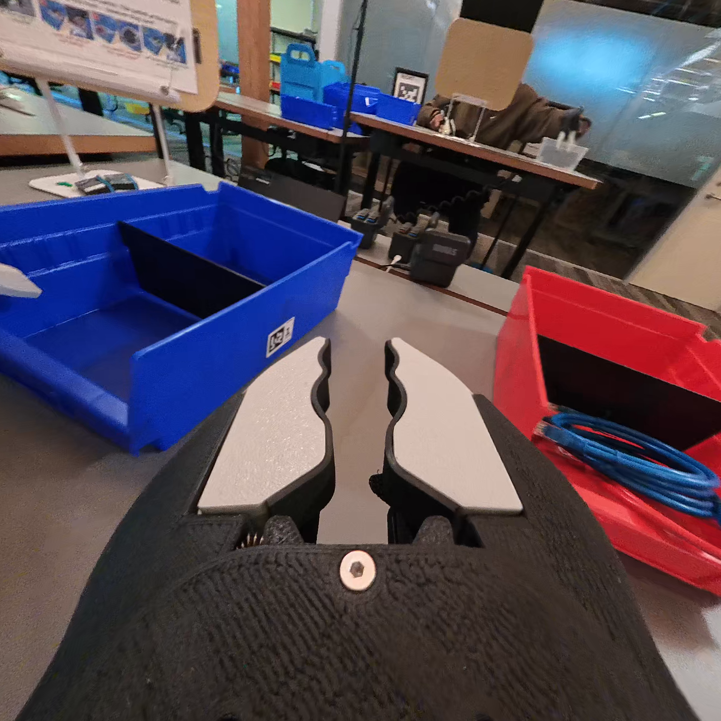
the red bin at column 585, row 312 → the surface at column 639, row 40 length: 377.4 centimetres
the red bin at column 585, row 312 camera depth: 39.6 centimetres
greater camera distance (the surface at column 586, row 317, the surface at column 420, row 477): the surface at column 586, row 317
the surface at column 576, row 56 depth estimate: 258.8 centimetres
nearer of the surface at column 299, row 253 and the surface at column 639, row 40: the surface at column 299, row 253
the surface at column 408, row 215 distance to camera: 205.3 centimetres
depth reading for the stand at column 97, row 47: 42.8 centimetres
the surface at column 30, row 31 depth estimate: 40.5 centimetres
